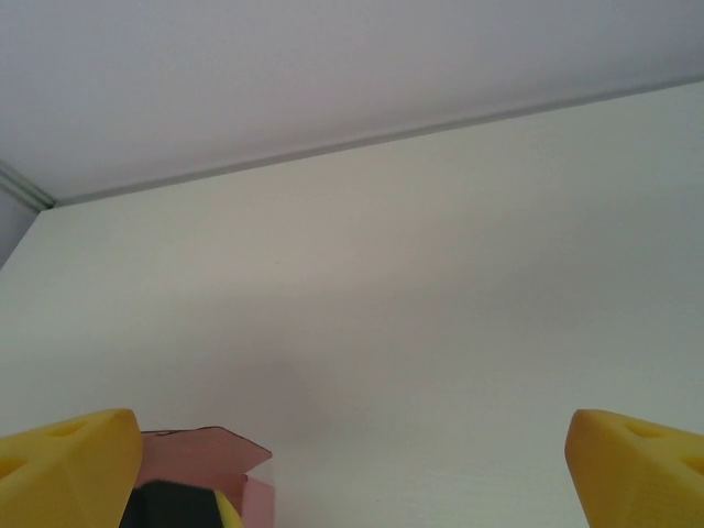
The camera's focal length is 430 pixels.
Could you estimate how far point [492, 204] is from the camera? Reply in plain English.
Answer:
I'd say 42.9 cm.
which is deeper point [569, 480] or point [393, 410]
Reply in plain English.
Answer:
That's point [393, 410].
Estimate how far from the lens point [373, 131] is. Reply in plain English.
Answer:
57.6 cm.
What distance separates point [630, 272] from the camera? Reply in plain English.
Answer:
Its depth is about 34.0 cm.
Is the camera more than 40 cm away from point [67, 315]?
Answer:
Yes.
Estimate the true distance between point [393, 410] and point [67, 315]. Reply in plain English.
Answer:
I get 51.7 cm.
